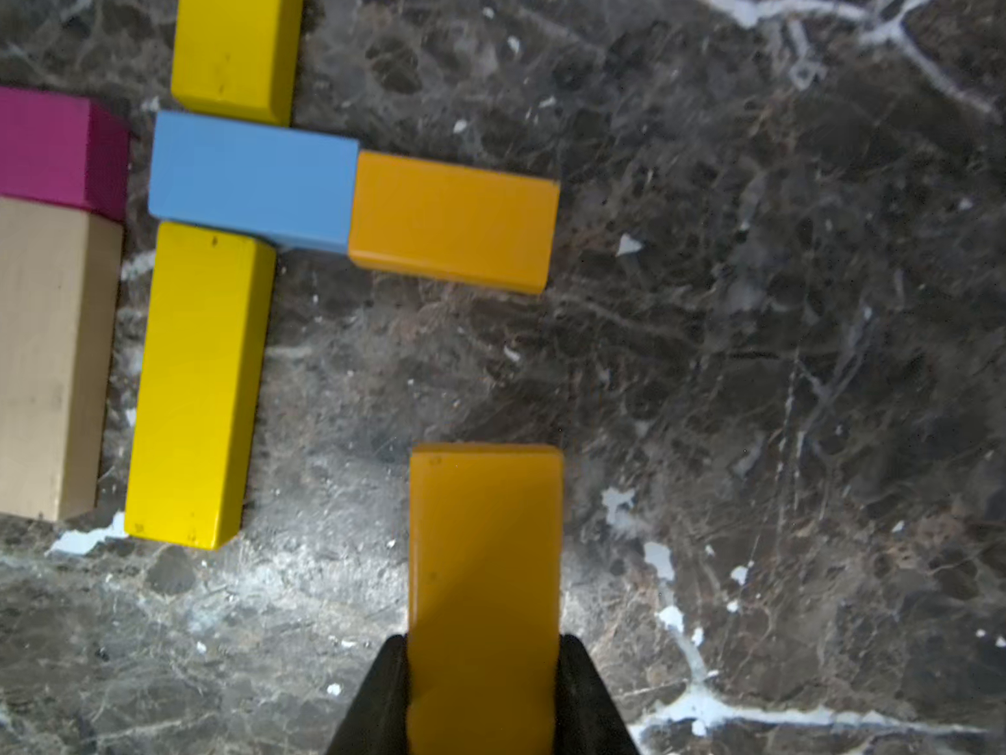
| the orange block at (456,223) actual length | 6.0 centimetres |
| range to the orange block at (456,223) | 13.0 centimetres |
